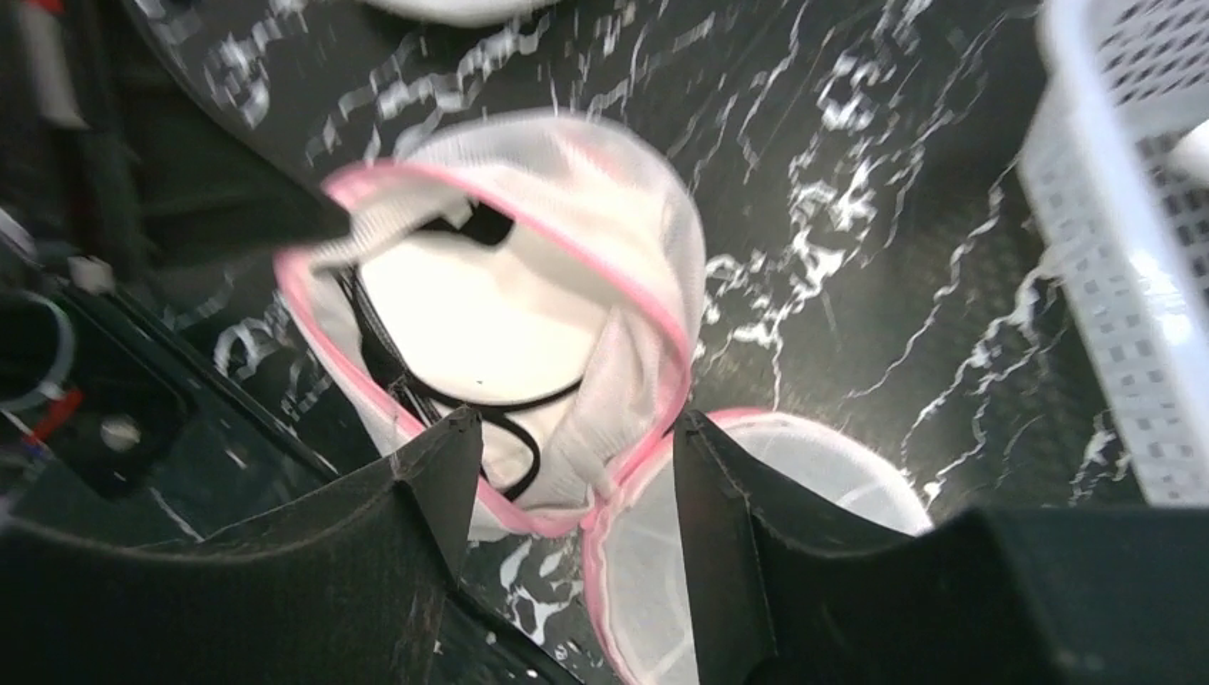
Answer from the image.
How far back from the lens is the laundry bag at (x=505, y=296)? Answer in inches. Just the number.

10.5

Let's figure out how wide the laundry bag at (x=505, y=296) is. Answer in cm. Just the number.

16.6

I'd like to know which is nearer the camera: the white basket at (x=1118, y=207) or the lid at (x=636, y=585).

white basket

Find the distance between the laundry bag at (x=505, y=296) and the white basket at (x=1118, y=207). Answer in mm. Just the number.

225

